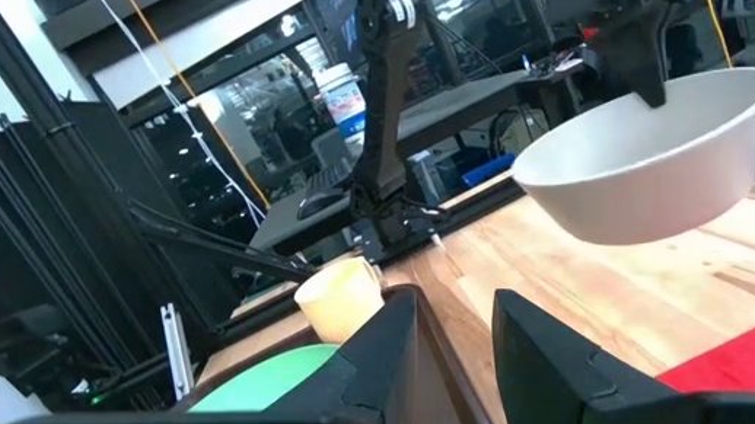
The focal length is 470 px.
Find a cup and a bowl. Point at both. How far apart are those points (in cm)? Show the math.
Cup: at (337, 297), depth ≈ 50.8 cm
Bowl: at (639, 169), depth ≈ 26.0 cm
Offset in the image plane ≈ 23.1 cm
Depth offset = 50.8 − 26.0 = 24.8 cm
Total distance = √(offset in the image plane² + depth offset²) = √(23.1² + 24.8²) = 33.9 cm
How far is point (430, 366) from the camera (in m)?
0.463
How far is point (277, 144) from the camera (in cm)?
355.2
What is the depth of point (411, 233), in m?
0.809
